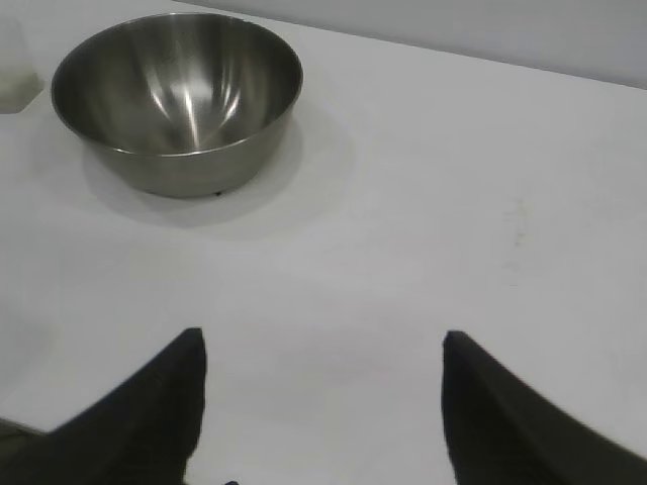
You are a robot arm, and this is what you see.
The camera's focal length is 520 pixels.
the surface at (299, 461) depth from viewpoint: 0.324 m
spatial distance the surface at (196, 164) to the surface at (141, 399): 0.343 m
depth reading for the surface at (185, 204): 0.469 m
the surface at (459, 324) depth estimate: 0.393 m
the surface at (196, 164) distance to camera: 0.413 m
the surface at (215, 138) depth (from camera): 0.533 m
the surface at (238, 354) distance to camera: 0.371 m
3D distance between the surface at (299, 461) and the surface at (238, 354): 0.086 m
